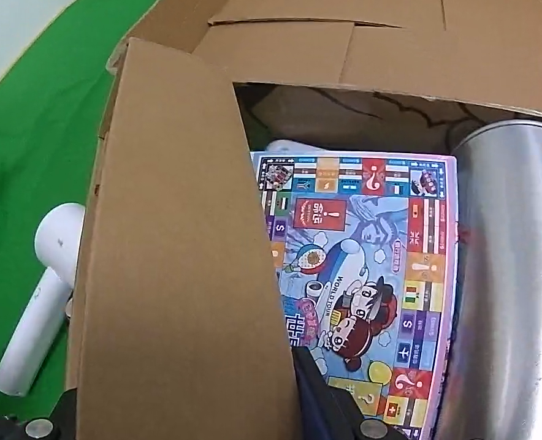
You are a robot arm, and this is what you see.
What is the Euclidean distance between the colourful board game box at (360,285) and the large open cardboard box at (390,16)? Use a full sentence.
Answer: The distance from the colourful board game box at (360,285) to the large open cardboard box at (390,16) is 313 millimetres.
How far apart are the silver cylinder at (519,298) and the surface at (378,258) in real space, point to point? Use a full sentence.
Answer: The straight-line distance between the silver cylinder at (519,298) and the surface at (378,258) is 69 millimetres.
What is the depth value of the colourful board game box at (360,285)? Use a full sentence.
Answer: The z-distance from the camera to the colourful board game box at (360,285) is 171 millimetres.
